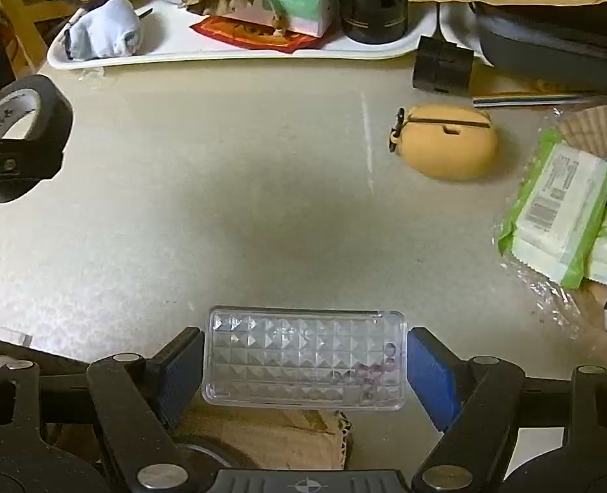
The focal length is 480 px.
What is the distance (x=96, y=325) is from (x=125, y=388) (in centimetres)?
26.2

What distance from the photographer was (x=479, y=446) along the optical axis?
6.6cm

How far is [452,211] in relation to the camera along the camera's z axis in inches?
12.58

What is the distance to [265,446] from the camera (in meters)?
0.26

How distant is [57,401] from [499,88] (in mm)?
392

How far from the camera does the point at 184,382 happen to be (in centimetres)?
11.1

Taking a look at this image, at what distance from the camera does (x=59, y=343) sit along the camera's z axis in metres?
0.31

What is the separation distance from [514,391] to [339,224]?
0.827ft

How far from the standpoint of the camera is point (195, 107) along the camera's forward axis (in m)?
0.41

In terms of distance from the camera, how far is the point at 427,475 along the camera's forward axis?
0.06 meters

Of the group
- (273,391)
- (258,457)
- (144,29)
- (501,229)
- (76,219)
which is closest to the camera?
(273,391)

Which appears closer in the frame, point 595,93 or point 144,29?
point 595,93

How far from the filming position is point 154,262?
336mm

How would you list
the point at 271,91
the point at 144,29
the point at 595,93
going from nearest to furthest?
the point at 595,93 < the point at 271,91 < the point at 144,29

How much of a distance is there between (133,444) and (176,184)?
0.32 metres

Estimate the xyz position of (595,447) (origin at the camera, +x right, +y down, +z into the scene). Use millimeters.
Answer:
(43, 31, 59)

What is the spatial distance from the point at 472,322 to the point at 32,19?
3.004 feet

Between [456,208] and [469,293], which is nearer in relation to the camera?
[469,293]

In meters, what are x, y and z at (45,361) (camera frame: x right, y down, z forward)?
(-0.137, 0.063, 0.229)

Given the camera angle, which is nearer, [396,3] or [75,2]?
[396,3]

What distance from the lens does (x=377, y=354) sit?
0.14 meters

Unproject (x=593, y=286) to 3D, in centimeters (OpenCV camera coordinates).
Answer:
(17.4, 2.6, 25.5)

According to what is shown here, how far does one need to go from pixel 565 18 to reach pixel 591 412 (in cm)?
32.5
